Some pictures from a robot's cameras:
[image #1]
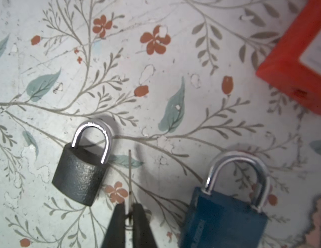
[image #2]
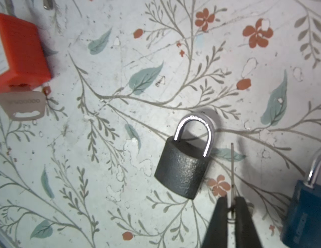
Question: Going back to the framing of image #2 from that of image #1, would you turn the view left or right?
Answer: Left.

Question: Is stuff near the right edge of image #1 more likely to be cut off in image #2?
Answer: Yes.

